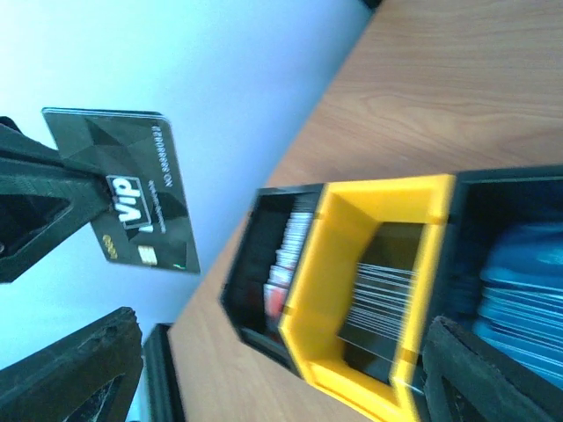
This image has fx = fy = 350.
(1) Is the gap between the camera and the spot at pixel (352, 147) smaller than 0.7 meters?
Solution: Yes
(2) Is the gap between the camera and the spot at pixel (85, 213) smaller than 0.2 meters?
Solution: Yes
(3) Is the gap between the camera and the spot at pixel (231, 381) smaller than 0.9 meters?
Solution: Yes
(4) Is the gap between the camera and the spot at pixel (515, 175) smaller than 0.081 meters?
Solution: No
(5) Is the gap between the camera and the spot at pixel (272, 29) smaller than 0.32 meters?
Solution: No
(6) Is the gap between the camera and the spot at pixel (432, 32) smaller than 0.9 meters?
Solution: Yes
